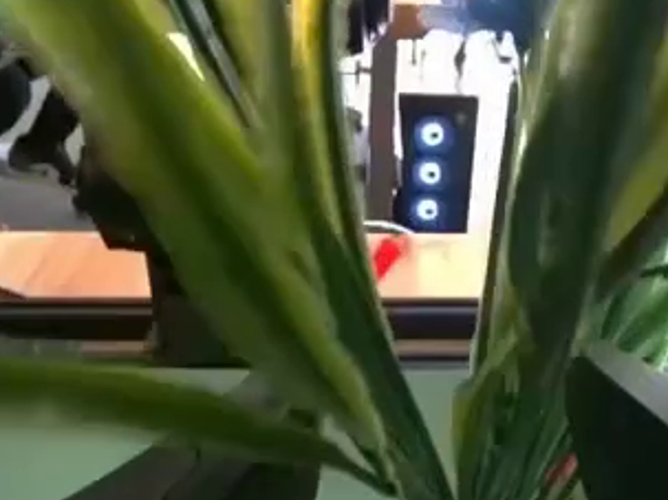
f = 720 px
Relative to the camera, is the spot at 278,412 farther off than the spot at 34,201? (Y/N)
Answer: N
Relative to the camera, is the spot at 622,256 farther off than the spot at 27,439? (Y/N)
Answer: N
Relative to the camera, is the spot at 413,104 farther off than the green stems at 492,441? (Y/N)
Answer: Y
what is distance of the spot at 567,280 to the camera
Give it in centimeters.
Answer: 9.8
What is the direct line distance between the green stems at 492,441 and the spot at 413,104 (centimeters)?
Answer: 180.3
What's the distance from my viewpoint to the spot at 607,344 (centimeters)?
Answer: 9.7
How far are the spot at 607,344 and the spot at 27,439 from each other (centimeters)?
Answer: 34.9
